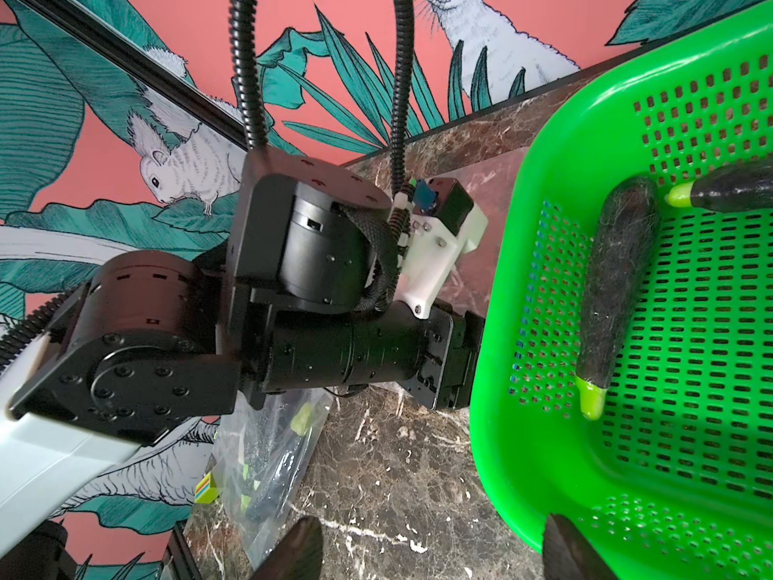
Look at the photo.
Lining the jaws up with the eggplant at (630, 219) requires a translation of 0.14 m right and 0.04 m up.
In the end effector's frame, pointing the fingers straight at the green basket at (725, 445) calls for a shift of 0.17 m right and 0.06 m down.
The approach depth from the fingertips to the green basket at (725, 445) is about 0.10 m.
